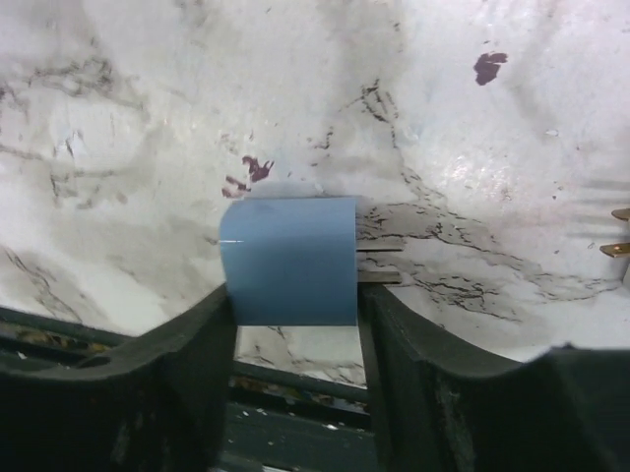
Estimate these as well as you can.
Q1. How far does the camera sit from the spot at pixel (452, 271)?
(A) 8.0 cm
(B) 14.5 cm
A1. (B) 14.5 cm

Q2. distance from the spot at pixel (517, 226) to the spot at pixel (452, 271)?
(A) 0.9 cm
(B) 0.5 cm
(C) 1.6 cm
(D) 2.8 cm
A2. (D) 2.8 cm

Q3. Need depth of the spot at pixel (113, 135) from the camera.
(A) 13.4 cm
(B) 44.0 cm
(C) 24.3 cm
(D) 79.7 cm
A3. (A) 13.4 cm

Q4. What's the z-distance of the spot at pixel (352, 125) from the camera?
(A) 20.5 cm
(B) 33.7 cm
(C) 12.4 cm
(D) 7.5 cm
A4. (C) 12.4 cm

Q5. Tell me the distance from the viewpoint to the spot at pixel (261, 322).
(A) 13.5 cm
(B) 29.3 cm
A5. (A) 13.5 cm

